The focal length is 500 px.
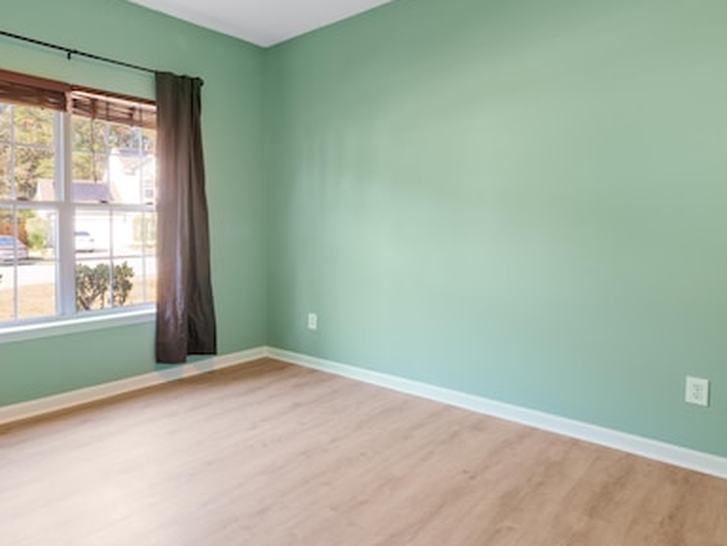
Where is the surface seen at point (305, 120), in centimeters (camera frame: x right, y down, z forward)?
(-50, -128, 411)

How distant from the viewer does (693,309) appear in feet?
9.12

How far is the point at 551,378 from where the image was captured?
3.18m

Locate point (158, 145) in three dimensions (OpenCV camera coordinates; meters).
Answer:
(-1.52, -0.94, 3.45)

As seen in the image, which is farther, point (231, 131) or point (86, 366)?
point (231, 131)

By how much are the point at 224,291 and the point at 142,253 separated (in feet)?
2.51

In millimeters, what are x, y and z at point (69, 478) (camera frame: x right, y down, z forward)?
(-1373, 959, 2216)

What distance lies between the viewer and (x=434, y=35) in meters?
3.40

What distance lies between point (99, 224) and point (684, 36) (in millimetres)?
3534

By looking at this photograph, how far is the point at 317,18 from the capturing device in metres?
3.77

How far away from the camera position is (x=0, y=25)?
8.33ft

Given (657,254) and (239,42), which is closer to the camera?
(657,254)

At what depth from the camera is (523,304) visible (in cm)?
323

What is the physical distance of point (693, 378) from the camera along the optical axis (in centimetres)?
280

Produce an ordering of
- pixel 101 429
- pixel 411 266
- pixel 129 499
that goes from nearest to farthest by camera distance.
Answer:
pixel 129 499, pixel 101 429, pixel 411 266

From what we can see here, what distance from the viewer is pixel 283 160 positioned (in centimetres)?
428

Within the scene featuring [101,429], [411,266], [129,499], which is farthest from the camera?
[411,266]

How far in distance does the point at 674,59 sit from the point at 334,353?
9.18ft

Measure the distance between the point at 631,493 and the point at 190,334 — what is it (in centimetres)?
278

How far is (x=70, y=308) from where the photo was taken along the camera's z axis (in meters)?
3.10

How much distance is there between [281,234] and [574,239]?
229 cm

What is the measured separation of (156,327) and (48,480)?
4.89 ft
